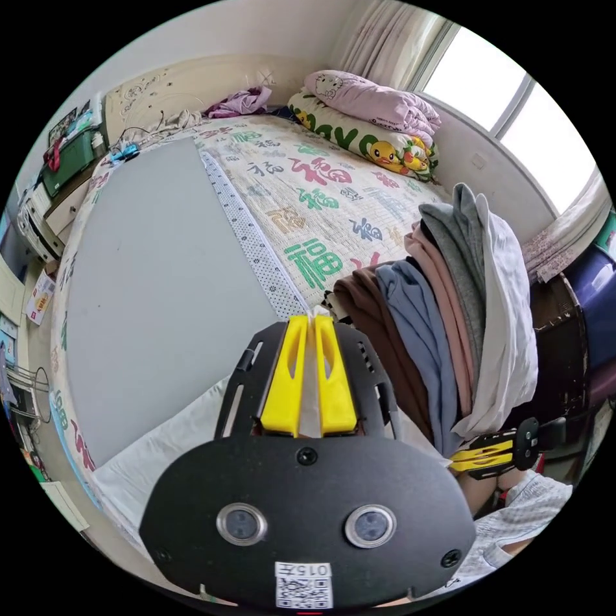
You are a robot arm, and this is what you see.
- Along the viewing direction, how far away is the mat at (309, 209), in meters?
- 0.510 m
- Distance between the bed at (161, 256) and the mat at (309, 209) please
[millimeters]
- 431 mm
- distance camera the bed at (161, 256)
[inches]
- 13.6 in
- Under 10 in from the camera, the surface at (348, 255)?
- no
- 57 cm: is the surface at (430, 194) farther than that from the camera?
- yes
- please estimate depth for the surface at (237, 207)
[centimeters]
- 45.6 cm
